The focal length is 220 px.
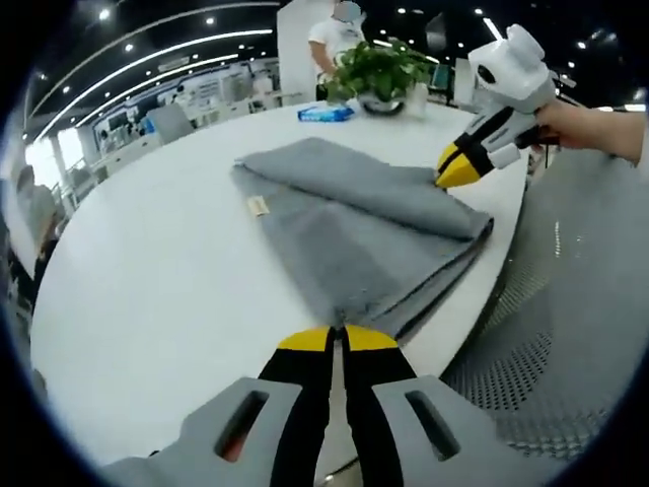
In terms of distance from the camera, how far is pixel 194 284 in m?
0.156

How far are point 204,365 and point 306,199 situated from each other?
18.6 cm

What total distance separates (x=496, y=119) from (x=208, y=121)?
9.707 ft

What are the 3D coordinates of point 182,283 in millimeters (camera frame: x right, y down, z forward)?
(-135, 42, 156)

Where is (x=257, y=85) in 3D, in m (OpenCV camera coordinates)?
(-1.162, -2.329, 2.576)

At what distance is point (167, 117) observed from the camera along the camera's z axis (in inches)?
43.73

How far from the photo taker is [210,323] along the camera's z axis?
13.0 cm

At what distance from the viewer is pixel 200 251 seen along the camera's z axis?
0.186 meters

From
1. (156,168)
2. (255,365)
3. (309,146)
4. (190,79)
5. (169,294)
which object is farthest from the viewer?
(190,79)

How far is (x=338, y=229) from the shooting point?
0.188 m

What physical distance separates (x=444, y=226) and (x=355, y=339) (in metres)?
0.136

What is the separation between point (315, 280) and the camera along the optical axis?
15.1 cm

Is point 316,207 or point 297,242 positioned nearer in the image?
point 297,242

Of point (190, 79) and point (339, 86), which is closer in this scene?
point (339, 86)

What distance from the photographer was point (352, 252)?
16.8cm

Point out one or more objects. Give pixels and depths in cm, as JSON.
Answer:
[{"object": "small tag", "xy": [259, 207], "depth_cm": 22.5}, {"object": "grey towel", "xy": [360, 218], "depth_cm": 19.7}, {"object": "white table", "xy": [152, 274], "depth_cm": 16.2}, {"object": "plant", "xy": [380, 69], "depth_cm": 52.0}]

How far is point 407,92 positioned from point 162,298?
0.822 metres

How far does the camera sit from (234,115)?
7.200ft
